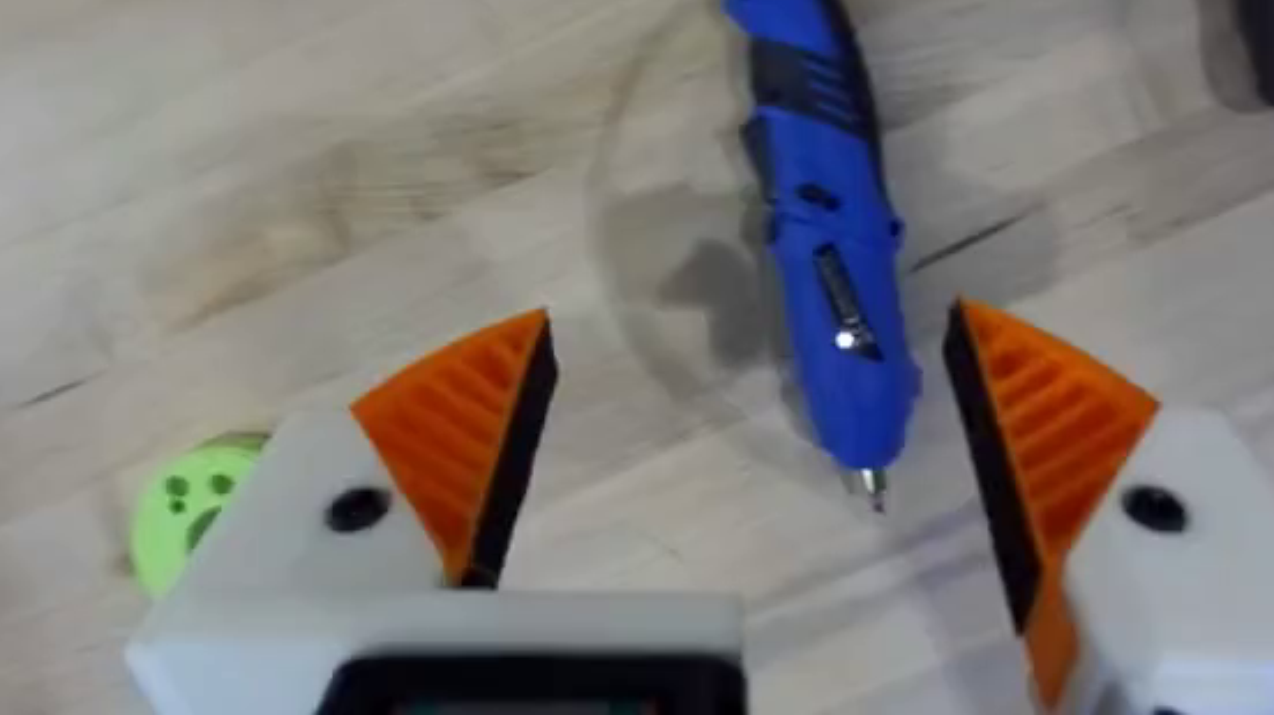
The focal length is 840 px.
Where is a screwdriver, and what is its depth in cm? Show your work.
Position in the image: (818, 231)
Edges: (771, 251), (898, 225)
Size in pixels = √((898 - 771)² + (251 - 225)²) = 130 px
Actual size ≈ 5.1 cm
Depth = focal length × actual size / size in pixels = 840 × 5.1 / 130 = 33.0 cm
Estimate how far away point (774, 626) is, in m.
0.393
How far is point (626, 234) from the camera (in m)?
0.368
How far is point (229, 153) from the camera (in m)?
0.364
